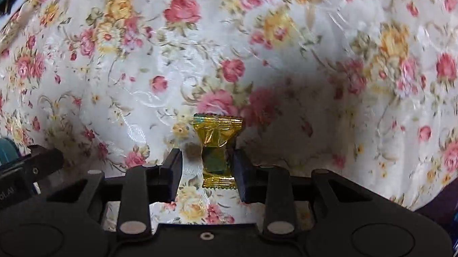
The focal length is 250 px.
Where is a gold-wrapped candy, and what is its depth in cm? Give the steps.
Position in the image: (216, 131)
Edges: (211, 187), (218, 115)
Size in pixels = sqrt((218 - 211)^2 + (187 - 115)^2) = 72 px
Physical size ≈ 4.3 cm
Depth = focal length * physical size / size in pixels = 250 * 4.3 / 72 = 14.9 cm
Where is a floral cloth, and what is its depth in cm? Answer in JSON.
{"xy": [300, 5], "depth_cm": 15.7}
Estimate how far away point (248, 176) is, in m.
0.097
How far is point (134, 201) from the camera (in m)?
0.069
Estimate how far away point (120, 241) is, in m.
0.051
